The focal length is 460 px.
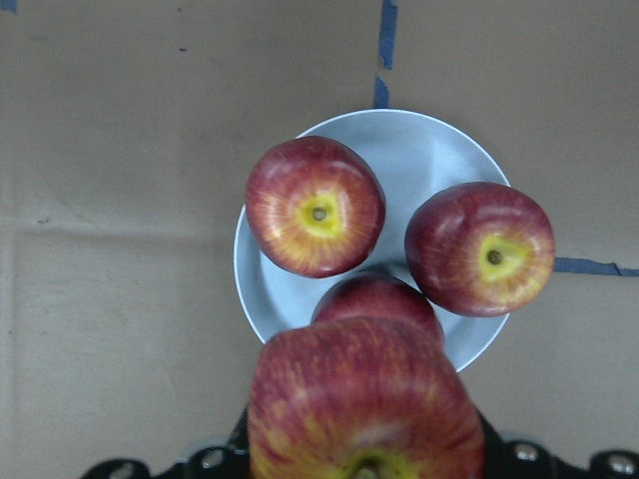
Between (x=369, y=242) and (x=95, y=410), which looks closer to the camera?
(x=369, y=242)

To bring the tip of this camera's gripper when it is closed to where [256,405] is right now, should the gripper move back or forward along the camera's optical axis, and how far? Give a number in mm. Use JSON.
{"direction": "back", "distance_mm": 46}

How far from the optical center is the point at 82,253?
30.1 centimetres

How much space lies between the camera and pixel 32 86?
0.287 m

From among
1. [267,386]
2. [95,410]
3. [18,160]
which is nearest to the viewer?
[267,386]

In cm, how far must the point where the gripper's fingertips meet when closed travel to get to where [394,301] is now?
10.3

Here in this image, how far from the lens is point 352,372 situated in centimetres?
10.8

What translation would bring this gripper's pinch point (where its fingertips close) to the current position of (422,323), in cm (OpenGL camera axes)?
(4.3, 1.2, -9.4)

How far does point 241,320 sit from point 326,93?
16.0 cm

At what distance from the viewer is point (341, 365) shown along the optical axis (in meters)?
0.110

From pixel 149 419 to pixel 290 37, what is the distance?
27.1 cm

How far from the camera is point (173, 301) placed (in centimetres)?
30.8

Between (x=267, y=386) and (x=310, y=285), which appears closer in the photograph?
(x=267, y=386)

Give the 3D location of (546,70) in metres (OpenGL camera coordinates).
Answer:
(0.143, 0.107, -0.297)

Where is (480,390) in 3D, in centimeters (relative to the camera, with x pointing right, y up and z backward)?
(10.9, -10.9, -32.4)

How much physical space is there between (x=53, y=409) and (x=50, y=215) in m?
0.134

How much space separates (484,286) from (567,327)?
121 mm

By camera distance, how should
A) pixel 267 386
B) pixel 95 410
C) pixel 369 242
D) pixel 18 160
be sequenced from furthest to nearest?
pixel 95 410 → pixel 18 160 → pixel 369 242 → pixel 267 386

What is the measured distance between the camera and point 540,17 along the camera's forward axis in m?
0.293

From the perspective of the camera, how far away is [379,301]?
255 millimetres

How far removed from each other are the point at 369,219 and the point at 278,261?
5.3cm

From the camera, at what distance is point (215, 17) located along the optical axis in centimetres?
28.6

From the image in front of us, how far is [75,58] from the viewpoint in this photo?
286mm

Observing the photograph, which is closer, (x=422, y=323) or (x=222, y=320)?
(x=422, y=323)

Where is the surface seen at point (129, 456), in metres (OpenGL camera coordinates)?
(-0.137, -0.153, -0.320)

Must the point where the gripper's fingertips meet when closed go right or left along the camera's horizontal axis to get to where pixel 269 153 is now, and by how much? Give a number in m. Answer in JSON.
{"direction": "left", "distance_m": 0.040}

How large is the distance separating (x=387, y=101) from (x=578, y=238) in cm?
15.9
